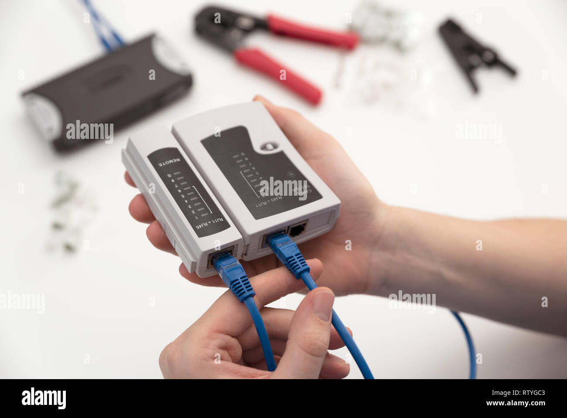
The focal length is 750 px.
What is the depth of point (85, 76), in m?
0.663
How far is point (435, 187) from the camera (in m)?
0.673
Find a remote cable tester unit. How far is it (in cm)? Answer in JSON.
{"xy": [181, 200], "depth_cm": 48.5}
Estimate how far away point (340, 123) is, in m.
0.698
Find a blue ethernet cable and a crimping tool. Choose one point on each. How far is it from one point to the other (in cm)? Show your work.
Blue ethernet cable: at (303, 274), depth ≈ 47.1 cm
Crimping tool: at (254, 57), depth ≈ 70.5 cm
Gap across the image ≈ 18.8 cm
Depth gap = 70.5 − 47.1 = 23.4 cm
Distance = √(gap across the image² + depth gap²) = √(18.8² + 23.4²) = 30.0 cm
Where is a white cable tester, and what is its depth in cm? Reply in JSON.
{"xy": [227, 185], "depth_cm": 50.1}
